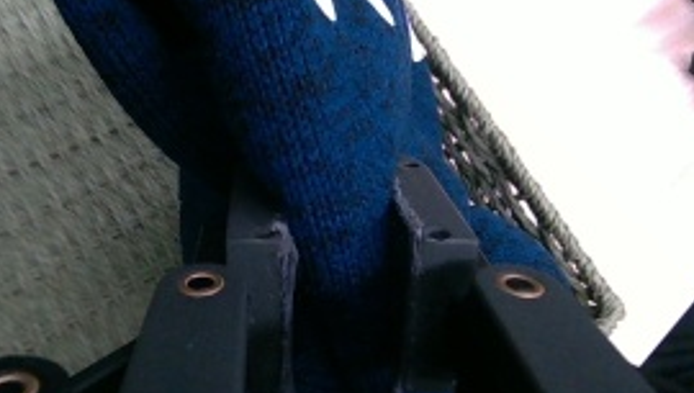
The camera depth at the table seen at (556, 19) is 0.465 m.
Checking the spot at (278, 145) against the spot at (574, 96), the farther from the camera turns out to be the spot at (574, 96).
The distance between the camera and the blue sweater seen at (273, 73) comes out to 0.079 m.
